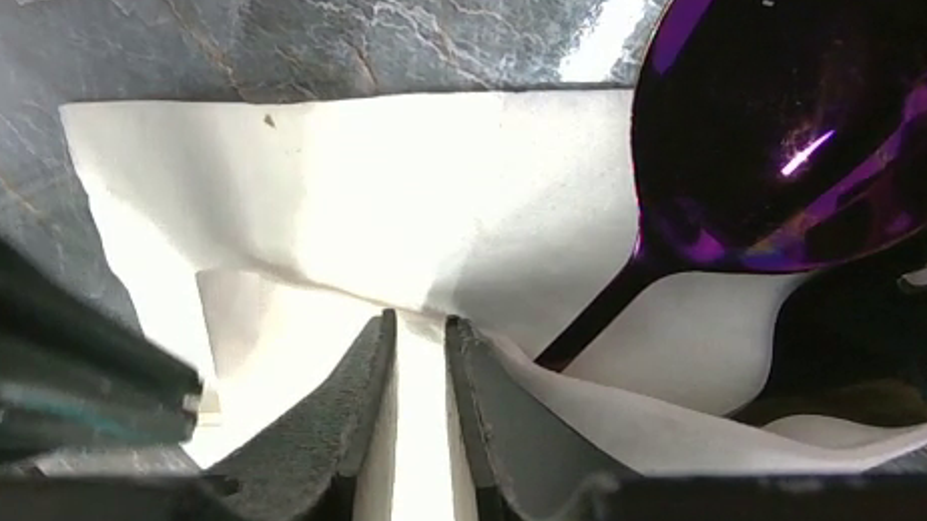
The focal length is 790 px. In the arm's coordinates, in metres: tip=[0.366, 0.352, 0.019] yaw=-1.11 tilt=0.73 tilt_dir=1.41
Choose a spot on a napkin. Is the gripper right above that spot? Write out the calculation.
Napkin: pixel (259, 227)
Going straight down, the gripper lands at: (439, 323)
Offset right in the image: about -0.052 m
Offset up in the image: about 0.005 m
Image right, in the arm's axes = (cos(yaw), sin(yaw)) = (cos(-1.11), sin(-1.11)) = (0.445, -0.896)
Image up, in the arm's axes = (-sin(yaw), cos(yaw)) = (0.896, 0.445)
Move = offset right * image right + offset up * image up = -0.052 * (0.445, -0.896) + 0.005 * (0.896, 0.445) = (-0.019, 0.049) m
Target = tip + move = (0.366, 0.352) + (-0.019, 0.049) = (0.347, 0.401) m
Distance to move = sqrt((-0.019)^2 + 0.049^2) = 0.053 m
Lined up (within 0.02 m)? 0.053 >= 0.02, so no
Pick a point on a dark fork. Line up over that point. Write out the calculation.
Dark fork: pixel (869, 351)
Going straight down, the gripper lands at: (439, 323)
Offset right in the image: about 0.072 m
Offset up in the image: about 0.023 m (as if seen from straight overhead; perspective puts the point's pixel below the landing spot)
Image right, in the arm's axes = (cos(yaw), sin(yaw)) = (cos(-1.11), sin(-1.11)) = (0.445, -0.896)
Image up, in the arm's axes = (-sin(yaw), cos(yaw)) = (0.896, 0.445)
Move = offset right * image right + offset up * image up = 0.072 * (0.445, -0.896) + 0.023 * (0.896, 0.445) = (0.053, -0.054) m
Target = tip + move = (0.366, 0.352) + (0.053, -0.054) = (0.419, 0.298) m
Distance to move = sqrt(0.053^2 + (-0.054)^2) = 0.076 m
Lined up before moving (within 0.02 m)? 0.076 >= 0.02, so no
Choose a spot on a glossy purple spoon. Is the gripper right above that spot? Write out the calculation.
Glossy purple spoon: pixel (861, 51)
Going straight down, the gripper lands at: (439, 323)
Offset right in the image: about 0.062 m
Offset up in the image: about 0.063 m
Image right, in the arm's axes = (cos(yaw), sin(yaw)) = (cos(-1.11), sin(-1.11)) = (0.445, -0.896)
Image up, in the arm's axes = (-sin(yaw), cos(yaw)) = (0.896, 0.445)
Move = offset right * image right + offset up * image up = 0.062 * (0.445, -0.896) + 0.063 * (0.896, 0.445) = (0.084, -0.028) m
Target = tip + move = (0.366, 0.352) + (0.084, -0.028) = (0.450, 0.324) m
Distance to move = sqrt(0.084^2 + (-0.028)^2) = 0.089 m
Lined up (within 0.02 m)? 0.089 >= 0.02, so no
